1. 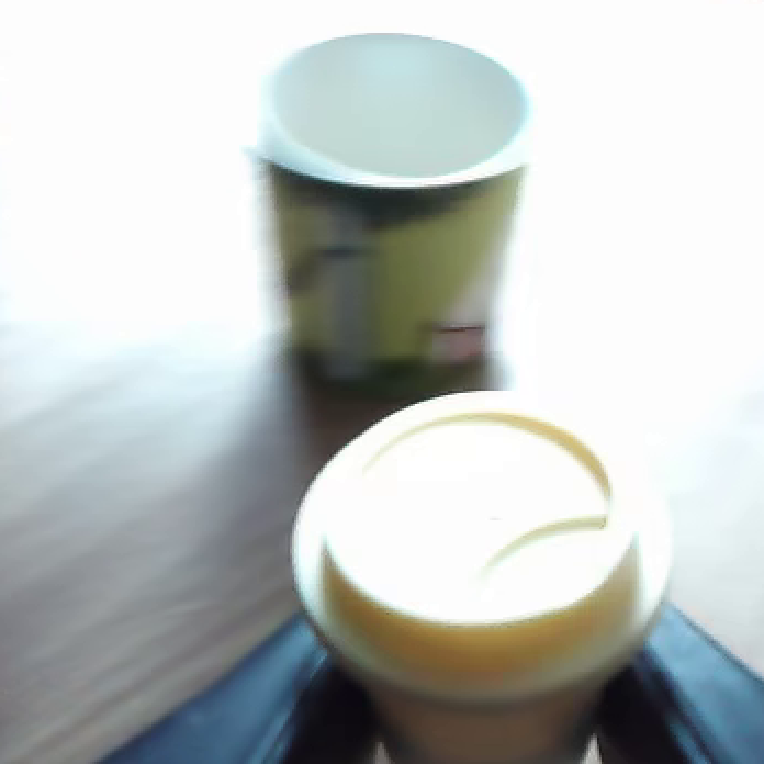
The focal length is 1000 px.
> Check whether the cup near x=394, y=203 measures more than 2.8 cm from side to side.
yes
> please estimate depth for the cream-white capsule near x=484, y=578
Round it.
9 cm
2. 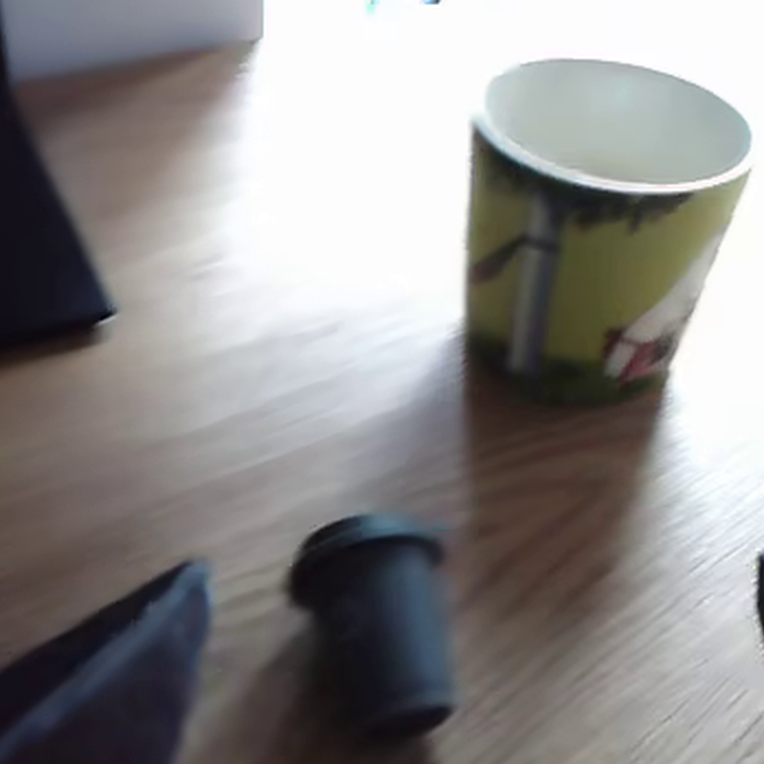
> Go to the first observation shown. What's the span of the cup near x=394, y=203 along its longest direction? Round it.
10 cm
